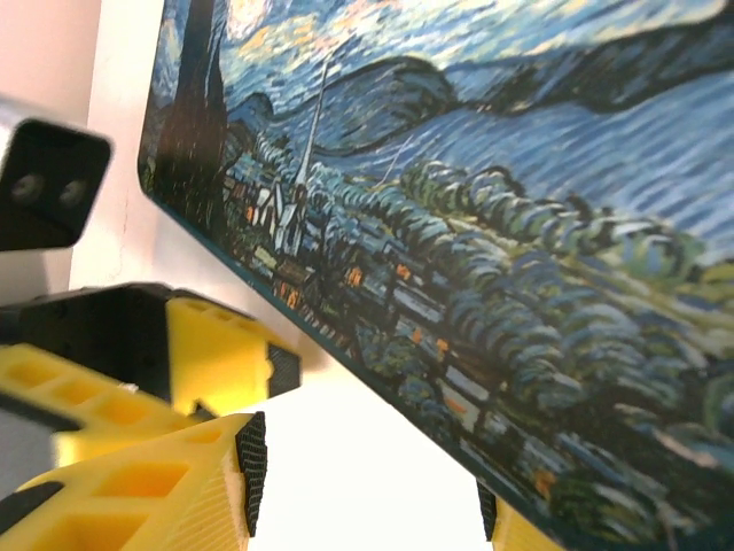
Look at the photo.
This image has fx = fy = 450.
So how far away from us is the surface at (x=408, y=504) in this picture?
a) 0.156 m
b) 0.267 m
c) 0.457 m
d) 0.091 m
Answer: a
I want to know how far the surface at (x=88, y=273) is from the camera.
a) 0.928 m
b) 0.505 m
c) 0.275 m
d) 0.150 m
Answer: b
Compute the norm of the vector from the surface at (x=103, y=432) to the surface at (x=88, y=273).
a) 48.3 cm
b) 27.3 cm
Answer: a
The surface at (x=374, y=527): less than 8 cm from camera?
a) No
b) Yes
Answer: a
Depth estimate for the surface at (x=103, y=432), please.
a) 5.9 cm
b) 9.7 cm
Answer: b
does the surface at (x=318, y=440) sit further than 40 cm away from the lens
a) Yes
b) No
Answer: b
